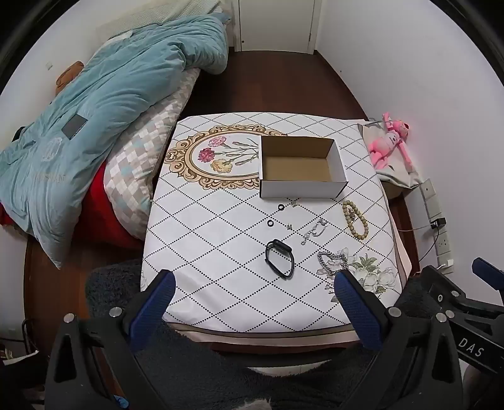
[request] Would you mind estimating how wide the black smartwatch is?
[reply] 7.3 centimetres.
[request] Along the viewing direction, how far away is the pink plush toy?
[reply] 76.5 centimetres.
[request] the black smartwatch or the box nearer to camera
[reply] The black smartwatch.
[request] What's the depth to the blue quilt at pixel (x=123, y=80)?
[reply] 37.3 centimetres.
